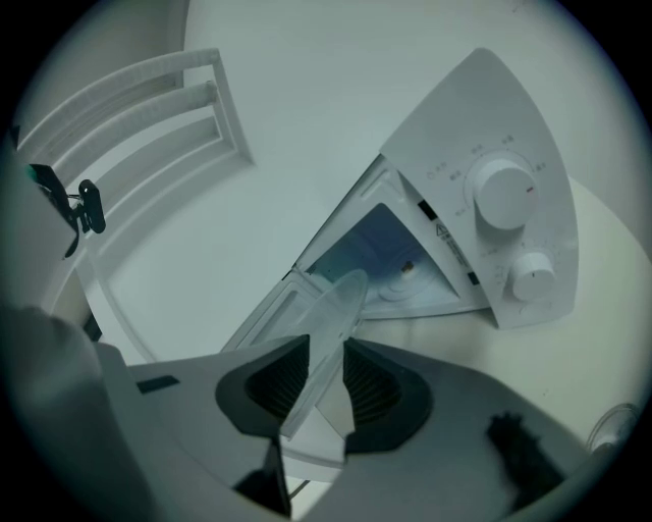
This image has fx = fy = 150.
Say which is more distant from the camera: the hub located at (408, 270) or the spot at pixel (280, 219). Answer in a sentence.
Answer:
For the hub located at (408, 270) versus the spot at pixel (280, 219), the deeper object is the spot at pixel (280, 219).
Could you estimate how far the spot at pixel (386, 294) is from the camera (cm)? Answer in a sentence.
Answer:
The distance from the camera to the spot at pixel (386, 294) comes out to 35.3 centimetres.
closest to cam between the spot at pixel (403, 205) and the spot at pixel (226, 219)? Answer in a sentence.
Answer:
In this photo, of the spot at pixel (403, 205) and the spot at pixel (226, 219), the one closer to the camera is the spot at pixel (403, 205).
